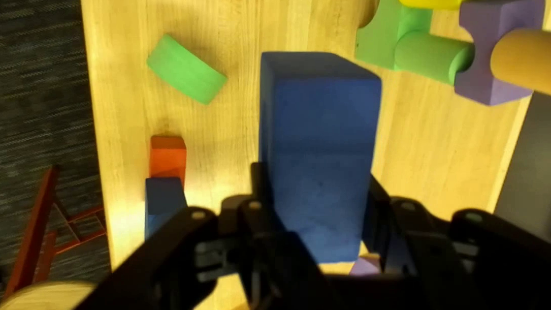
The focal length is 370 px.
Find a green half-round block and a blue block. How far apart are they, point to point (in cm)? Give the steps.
Green half-round block: pixel (187, 73), depth ≈ 36.1 cm
Blue block: pixel (164, 191), depth ≈ 37.0 cm
Difference in the image plane ≈ 11.8 cm
Depth difference = 37.0 − 36.1 = 0.9 cm
Total distance = √(difference in the image plane² + depth difference²) = √(11.8² + 0.9²) = 11.8 cm
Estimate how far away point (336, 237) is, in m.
0.15
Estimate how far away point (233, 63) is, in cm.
41.3
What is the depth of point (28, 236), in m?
1.03
